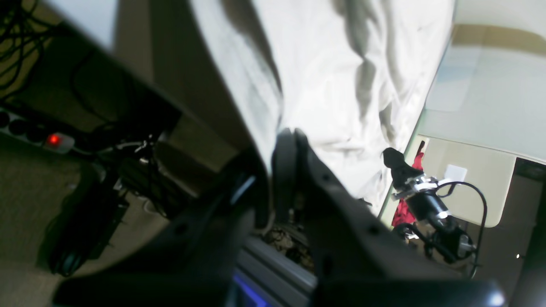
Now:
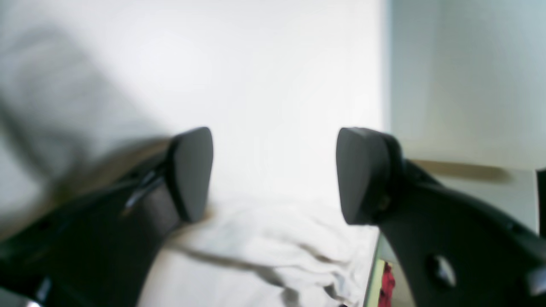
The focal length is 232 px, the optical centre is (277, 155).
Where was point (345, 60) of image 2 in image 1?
out of view
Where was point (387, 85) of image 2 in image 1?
out of view
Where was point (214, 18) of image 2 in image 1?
out of view
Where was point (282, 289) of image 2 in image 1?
[360, 62]
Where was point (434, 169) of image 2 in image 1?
[498, 41]
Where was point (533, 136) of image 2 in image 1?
out of view
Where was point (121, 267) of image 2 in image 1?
on the gripper
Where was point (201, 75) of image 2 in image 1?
out of view
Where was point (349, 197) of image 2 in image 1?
on the gripper
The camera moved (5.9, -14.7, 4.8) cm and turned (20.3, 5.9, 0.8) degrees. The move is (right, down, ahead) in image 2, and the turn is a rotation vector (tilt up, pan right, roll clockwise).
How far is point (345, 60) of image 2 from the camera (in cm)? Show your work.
Match in image 1: out of view, so can't triangulate
Depth by eye ≈ 34.5 cm
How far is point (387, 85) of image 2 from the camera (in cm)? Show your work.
Match in image 1: out of view, so can't triangulate
Depth by eye ≈ 63.4 cm
